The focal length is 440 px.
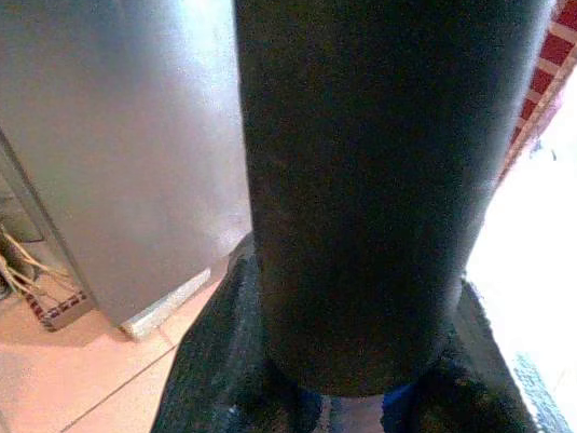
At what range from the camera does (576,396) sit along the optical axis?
0.851 meters

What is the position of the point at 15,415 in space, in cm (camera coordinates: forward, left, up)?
(78.9, 47.9, -34.8)

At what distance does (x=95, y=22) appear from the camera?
449mm

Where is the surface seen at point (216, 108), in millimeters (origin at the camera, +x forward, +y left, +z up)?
(644, 106, 159)

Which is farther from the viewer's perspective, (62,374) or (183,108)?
(62,374)

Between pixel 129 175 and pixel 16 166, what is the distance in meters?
0.142

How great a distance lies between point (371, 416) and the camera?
0.217 ft

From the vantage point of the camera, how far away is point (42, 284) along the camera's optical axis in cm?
87.0

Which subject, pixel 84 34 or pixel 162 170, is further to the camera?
pixel 162 170

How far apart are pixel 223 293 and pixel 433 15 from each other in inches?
1.95

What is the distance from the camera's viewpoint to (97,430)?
0.784m

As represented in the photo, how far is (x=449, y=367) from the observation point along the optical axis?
0.199 feet

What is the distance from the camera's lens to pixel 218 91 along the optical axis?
62.6 centimetres

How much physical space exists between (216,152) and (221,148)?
0.038ft

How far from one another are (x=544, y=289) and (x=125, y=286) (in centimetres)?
90.8

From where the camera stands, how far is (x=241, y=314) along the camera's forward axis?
0.066 metres

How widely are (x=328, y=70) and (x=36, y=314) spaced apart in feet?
3.130

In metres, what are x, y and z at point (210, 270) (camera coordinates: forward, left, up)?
(0.942, 0.164, -0.114)

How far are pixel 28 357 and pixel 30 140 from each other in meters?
0.551

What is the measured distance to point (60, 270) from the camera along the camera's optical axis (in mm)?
878

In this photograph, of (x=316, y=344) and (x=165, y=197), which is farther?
(x=165, y=197)

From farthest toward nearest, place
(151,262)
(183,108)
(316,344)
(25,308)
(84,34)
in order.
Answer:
(25,308) > (151,262) > (183,108) > (84,34) > (316,344)

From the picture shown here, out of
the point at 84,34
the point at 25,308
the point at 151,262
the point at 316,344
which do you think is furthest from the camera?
the point at 25,308
